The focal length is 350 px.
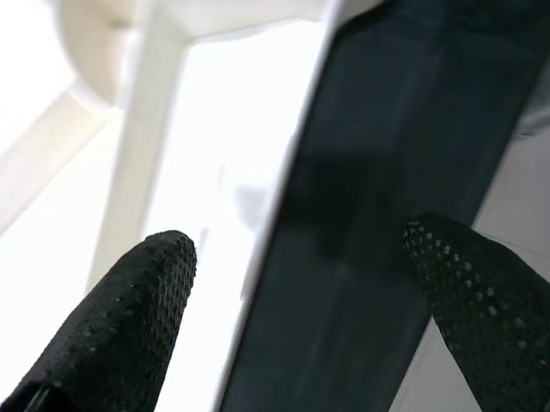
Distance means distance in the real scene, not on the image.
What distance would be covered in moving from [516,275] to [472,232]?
15mm

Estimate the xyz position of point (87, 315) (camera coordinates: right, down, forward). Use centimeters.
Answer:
(-3.4, 2.0, 6.2)

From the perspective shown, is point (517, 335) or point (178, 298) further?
point (178, 298)

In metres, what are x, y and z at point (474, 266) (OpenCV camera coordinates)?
(0.040, 0.012, 0.071)

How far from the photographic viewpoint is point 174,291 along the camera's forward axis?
0.276 ft

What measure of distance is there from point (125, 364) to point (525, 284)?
74 mm

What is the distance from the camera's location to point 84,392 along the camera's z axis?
53 mm

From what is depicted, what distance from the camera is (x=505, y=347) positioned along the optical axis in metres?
0.062

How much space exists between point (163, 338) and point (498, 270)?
7.0 cm

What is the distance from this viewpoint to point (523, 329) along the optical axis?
5.9 centimetres

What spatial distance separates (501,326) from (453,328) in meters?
0.016

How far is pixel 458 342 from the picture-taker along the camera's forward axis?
0.076 meters

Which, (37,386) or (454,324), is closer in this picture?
(37,386)

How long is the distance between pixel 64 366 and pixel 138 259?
2.8 cm

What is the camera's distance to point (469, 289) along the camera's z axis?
71 mm

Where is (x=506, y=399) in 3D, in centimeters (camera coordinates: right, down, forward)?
(4.2, 3.5, 6.3)

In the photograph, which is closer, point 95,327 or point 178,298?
point 95,327

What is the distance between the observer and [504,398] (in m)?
0.063

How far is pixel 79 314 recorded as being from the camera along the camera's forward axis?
63mm

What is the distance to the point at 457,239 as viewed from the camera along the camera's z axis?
0.079 meters
